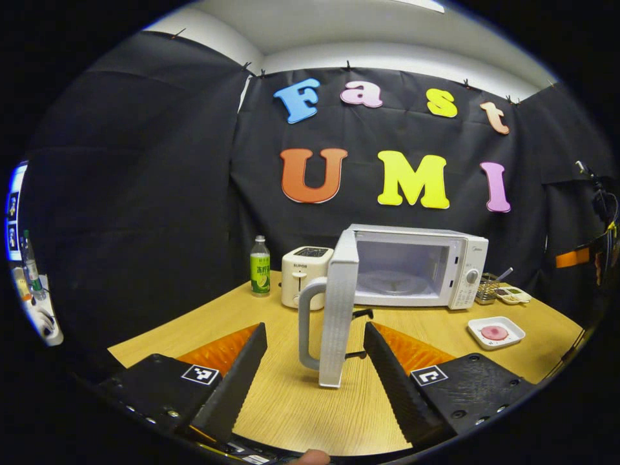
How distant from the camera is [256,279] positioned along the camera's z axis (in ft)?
1.828

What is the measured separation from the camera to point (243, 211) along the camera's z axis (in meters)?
0.952

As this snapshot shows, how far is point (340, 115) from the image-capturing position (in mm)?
871

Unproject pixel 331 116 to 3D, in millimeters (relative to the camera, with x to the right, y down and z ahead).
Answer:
(99, -660, 879)

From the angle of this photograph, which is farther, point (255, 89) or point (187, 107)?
point (255, 89)

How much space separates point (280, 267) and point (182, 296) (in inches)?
19.13

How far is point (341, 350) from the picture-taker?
197 millimetres

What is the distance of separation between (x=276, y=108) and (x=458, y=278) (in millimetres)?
1178

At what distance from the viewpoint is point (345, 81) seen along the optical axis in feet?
2.770

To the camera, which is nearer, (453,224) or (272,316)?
(272,316)

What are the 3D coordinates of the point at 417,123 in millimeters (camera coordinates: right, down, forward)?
(531, -633, 798)

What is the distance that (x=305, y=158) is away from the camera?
0.897 meters

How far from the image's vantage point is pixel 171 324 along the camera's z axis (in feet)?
1.168

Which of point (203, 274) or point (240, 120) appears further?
point (240, 120)

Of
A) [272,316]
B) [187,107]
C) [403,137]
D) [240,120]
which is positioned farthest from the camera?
[240,120]

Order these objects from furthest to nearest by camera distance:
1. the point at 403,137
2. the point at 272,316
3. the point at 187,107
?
the point at 403,137 → the point at 187,107 → the point at 272,316

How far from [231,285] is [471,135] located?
1.563 metres

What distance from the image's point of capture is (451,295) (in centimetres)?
46.9

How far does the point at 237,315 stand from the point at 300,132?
0.920m

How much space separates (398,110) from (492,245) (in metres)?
0.923

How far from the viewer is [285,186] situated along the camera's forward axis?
920 millimetres

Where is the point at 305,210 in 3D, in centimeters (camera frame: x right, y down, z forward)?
(-2.2, -10.9, 91.0)

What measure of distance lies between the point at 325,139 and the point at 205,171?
0.581 meters
